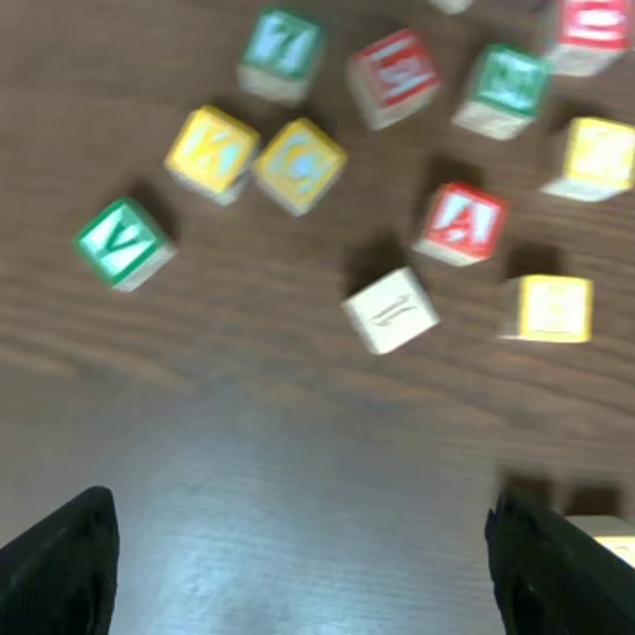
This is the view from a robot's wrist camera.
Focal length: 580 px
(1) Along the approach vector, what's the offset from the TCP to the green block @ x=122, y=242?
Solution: 179 millimetres
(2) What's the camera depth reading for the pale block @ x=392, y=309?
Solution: 263 millimetres
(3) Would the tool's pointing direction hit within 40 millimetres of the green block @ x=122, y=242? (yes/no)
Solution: No
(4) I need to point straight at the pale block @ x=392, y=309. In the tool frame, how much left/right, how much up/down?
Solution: Right: 43 millimetres, then down: 40 millimetres
